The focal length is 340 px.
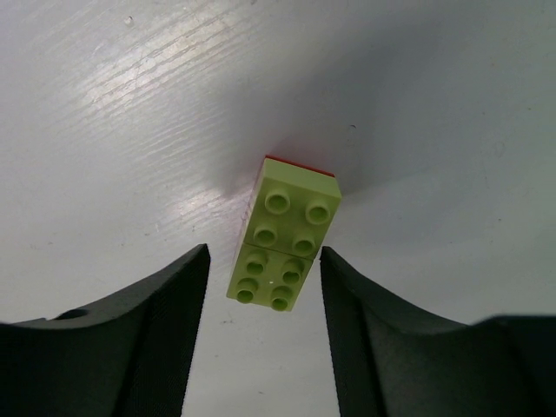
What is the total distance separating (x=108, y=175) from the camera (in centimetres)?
16.5

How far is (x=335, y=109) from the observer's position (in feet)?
0.484

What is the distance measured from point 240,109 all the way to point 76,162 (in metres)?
0.084

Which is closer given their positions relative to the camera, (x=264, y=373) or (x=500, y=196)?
(x=500, y=196)

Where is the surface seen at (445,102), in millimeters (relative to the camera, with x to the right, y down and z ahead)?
(73, -47, 146)

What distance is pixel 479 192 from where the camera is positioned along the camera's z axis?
0.545ft

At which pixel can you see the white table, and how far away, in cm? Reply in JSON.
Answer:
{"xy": [130, 87], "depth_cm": 14.4}

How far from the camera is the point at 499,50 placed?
13.5 cm

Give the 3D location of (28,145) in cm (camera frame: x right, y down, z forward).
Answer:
(-11.7, -3.1, 15.8)

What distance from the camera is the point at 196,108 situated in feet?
0.486

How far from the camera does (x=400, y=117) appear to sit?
0.489ft

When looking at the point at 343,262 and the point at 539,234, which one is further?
the point at 539,234

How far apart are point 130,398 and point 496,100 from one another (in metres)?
0.170

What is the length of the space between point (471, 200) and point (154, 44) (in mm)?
162

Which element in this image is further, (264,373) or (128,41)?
(264,373)

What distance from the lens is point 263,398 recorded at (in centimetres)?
25.2

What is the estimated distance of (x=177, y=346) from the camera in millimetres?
107

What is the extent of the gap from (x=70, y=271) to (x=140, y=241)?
0.165 feet

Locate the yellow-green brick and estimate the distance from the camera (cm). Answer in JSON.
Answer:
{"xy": [282, 239], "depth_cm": 13.5}
